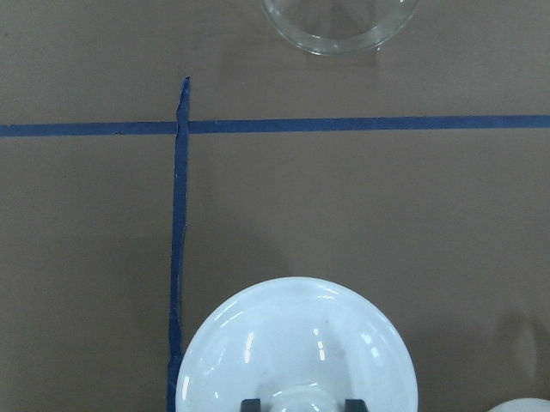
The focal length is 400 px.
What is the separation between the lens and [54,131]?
0.273 meters

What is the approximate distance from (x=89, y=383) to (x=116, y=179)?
131mm

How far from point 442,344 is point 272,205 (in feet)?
0.447

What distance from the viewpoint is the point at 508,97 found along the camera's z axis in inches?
10.47

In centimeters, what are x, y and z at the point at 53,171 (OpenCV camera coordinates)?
(-15.0, -2.5, 27.0)

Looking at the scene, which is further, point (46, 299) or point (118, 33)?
point (118, 33)

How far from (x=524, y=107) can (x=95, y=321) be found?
1.029 feet

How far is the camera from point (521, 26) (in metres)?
0.273

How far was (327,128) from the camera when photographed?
0.267 meters

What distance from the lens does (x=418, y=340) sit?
24.7cm

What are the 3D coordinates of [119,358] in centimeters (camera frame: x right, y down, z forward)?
(-9.9, 9.5, 25.2)

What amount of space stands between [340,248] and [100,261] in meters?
0.157

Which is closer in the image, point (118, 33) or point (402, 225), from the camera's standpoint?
point (402, 225)

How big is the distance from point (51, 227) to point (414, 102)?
25.5cm

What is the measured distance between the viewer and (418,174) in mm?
261

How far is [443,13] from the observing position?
0.275 metres

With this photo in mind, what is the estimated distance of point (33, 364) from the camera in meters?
0.254

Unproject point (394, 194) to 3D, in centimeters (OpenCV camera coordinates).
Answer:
(7.7, -0.9, 26.0)

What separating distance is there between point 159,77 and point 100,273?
0.452ft

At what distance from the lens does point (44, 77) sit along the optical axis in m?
0.279
